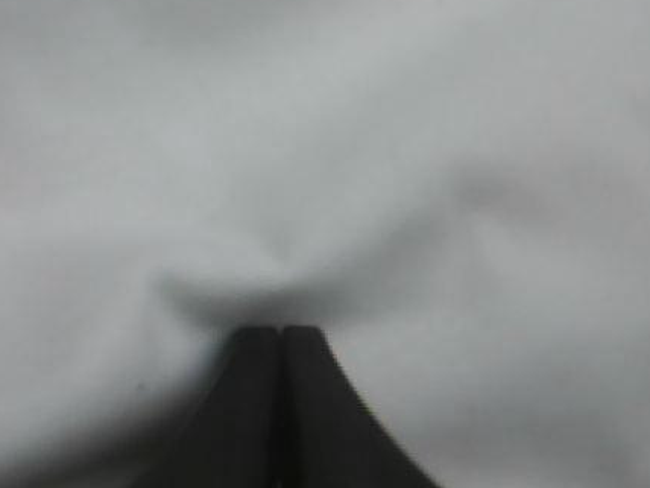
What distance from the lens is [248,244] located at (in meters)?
0.123

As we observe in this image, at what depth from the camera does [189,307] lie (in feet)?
0.385

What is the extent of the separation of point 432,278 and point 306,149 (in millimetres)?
34

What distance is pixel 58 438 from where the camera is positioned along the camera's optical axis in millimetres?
106

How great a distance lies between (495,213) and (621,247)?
3.3 centimetres

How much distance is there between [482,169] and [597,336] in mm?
42

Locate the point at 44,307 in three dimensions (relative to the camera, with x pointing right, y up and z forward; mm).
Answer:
(-41, -9, 108)

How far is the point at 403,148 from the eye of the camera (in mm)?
140

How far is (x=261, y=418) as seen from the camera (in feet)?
0.295

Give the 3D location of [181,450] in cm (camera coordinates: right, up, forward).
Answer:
(-1.6, -2.2, 8.3)

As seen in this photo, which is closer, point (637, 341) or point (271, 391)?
point (271, 391)

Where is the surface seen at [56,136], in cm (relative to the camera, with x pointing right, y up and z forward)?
(-4.2, 1.7, 11.4)

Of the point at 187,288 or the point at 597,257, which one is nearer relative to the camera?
the point at 187,288

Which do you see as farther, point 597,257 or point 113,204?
point 597,257

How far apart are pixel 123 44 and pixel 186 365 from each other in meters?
0.053

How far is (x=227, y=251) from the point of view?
0.121 m

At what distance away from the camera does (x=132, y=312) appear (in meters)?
0.113

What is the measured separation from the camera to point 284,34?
133 millimetres

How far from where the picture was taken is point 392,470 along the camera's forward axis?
3.15 inches

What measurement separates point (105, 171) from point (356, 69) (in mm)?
51

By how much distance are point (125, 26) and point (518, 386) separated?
9.8 cm
